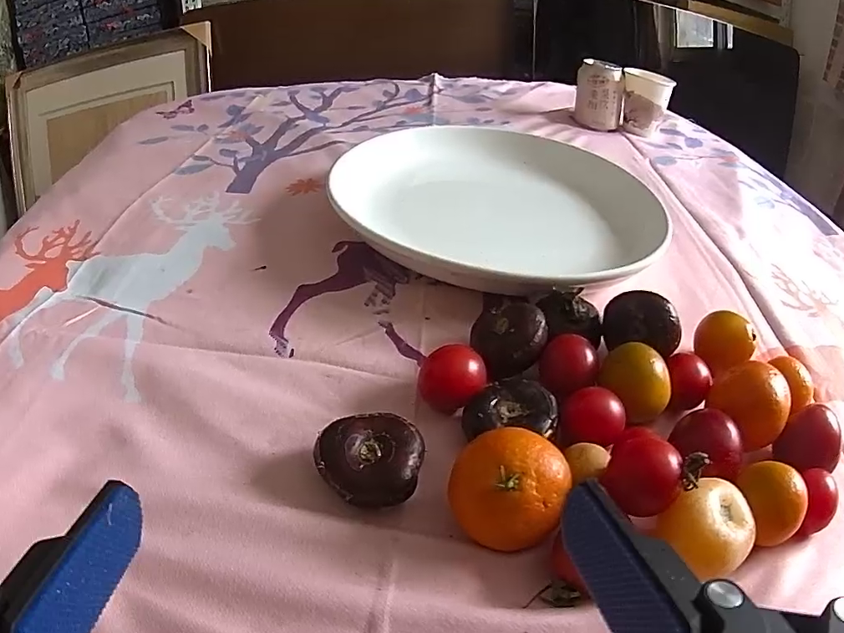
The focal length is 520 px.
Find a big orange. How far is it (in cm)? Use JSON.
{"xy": [508, 485], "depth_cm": 16.2}
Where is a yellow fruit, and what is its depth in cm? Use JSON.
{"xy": [633, 371], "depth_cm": 21.0}
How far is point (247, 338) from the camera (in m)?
0.29
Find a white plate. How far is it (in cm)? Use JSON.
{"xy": [485, 209], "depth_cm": 38.9}
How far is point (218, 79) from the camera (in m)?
1.25
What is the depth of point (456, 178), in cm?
42.7
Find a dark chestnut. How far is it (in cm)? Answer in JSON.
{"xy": [368, 458], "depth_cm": 19.7}
